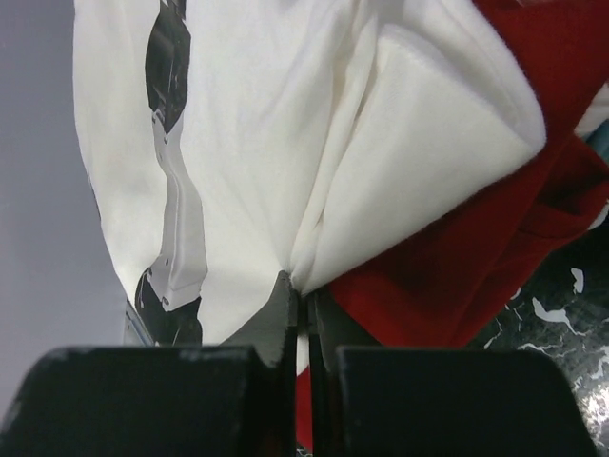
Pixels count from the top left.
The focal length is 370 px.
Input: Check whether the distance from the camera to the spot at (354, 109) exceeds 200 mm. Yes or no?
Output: no
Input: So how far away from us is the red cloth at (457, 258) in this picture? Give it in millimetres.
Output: 119 mm
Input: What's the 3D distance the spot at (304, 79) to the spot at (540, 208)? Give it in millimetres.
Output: 82 mm
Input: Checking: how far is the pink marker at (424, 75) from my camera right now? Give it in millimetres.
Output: I don't see the pink marker anywhere in the frame.
